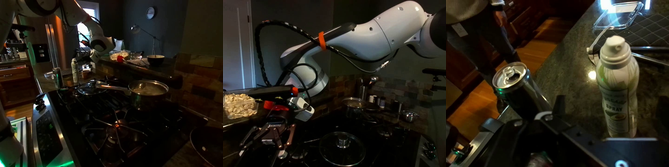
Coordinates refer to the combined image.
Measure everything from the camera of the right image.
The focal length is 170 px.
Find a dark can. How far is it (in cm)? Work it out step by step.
Position in the image: (526, 100)
Edges: (505, 101), (535, 83)
Size in pixels = √((535 - 505)² + (101 - 83)²) = 35 px
Physical size ≈ 5.3 cm
Depth = focal length × physical size / size in pixels = 170 × 5.3 / 35 = 25.7 cm
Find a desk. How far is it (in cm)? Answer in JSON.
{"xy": [572, 67], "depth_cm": 47.5}
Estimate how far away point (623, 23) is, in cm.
53.1
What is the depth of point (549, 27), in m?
2.404
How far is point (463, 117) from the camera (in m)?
1.663
